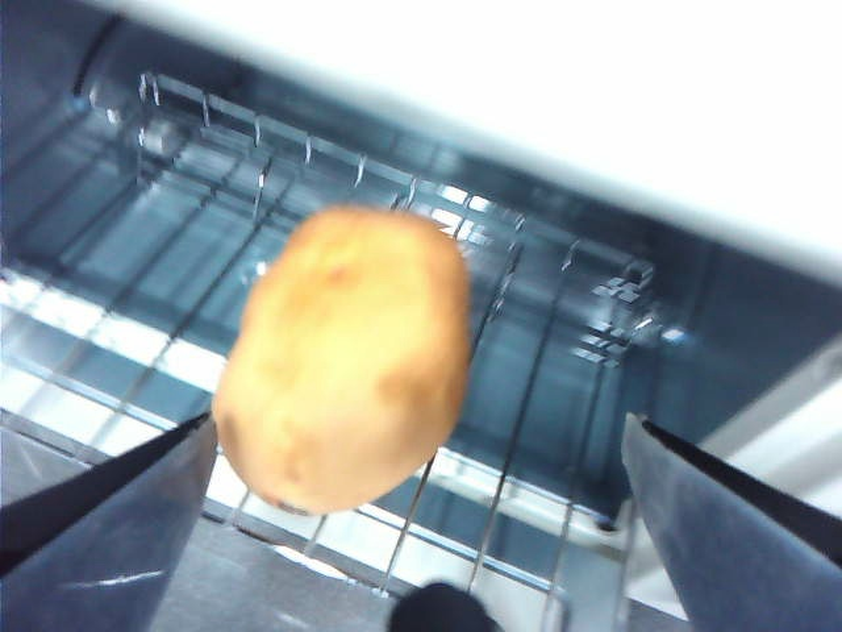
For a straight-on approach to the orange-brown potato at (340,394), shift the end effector 2.0 centimetres left and 1.0 centimetres up.
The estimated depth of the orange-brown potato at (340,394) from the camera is 12.8 centimetres.
